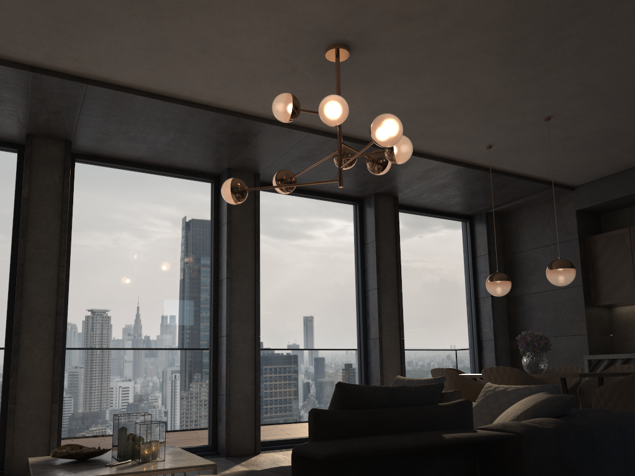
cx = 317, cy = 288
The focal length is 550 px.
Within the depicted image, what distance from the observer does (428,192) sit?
683 cm

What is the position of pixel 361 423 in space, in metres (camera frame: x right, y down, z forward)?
(0.17, 0.50, 2.04)

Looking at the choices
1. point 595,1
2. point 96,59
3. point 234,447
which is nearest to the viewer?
point 595,1

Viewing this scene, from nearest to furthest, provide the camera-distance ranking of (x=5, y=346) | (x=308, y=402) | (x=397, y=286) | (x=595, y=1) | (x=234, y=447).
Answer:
(x=595, y=1)
(x=5, y=346)
(x=234, y=447)
(x=308, y=402)
(x=397, y=286)

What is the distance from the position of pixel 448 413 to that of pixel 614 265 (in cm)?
526

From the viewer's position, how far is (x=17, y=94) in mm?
4275

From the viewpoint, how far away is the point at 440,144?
5.51 m

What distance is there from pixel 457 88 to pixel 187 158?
9.02ft

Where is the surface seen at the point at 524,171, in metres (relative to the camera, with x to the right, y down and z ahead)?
(2.39, -1.34, 6.30)

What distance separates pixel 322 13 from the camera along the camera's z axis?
11.3 ft

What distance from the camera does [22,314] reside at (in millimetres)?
4773

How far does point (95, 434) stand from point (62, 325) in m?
1.10

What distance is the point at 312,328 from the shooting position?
646 cm

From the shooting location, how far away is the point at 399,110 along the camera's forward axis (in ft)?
15.6

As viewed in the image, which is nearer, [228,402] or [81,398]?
[81,398]

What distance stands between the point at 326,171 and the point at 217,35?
2.55 m

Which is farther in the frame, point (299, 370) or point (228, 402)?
point (299, 370)

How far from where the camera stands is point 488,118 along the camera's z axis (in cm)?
494

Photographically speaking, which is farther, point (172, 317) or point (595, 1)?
point (172, 317)

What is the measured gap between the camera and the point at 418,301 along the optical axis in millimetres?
7293

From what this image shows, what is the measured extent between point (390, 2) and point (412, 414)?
255cm

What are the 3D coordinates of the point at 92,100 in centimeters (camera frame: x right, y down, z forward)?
(-181, -150, 439)

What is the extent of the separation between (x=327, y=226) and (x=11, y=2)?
13.5 feet
